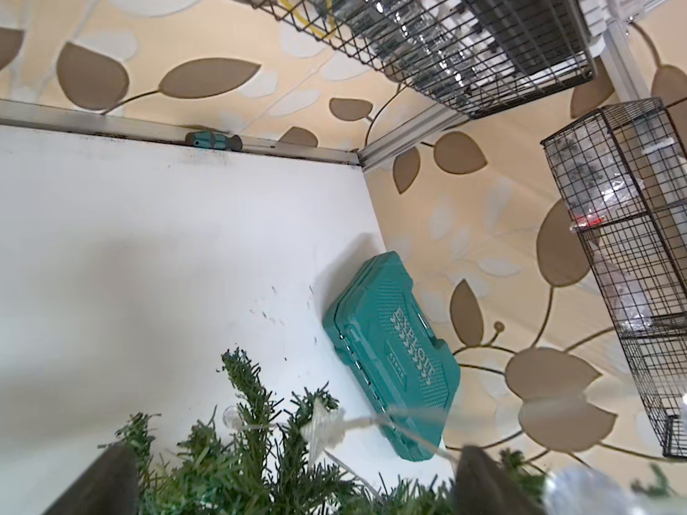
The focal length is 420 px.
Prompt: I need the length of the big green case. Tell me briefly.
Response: The real-world length of the big green case comes to approximately 253mm.

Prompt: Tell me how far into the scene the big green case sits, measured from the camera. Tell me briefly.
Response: The camera sees the big green case at a depth of 607mm.

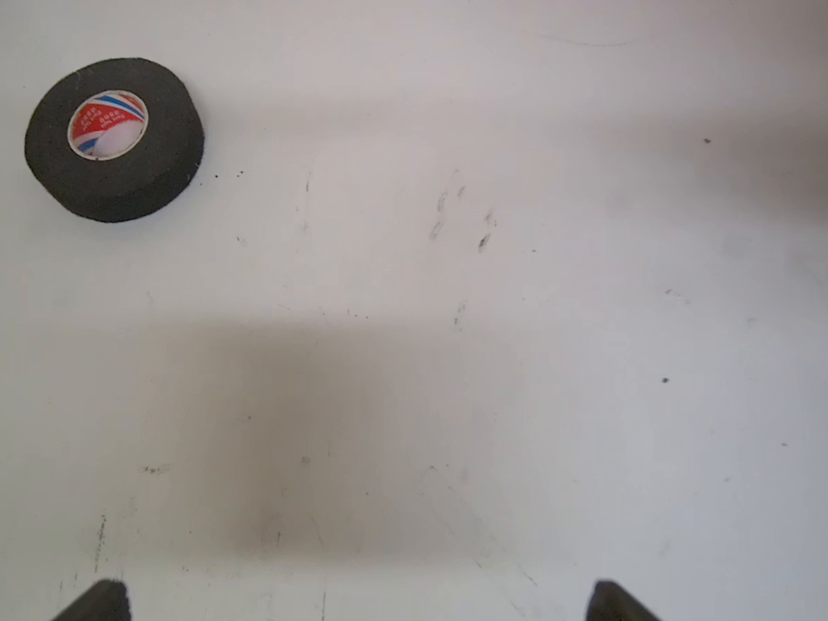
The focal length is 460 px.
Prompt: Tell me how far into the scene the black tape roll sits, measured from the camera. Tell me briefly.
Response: The camera sees the black tape roll at a depth of 234mm.

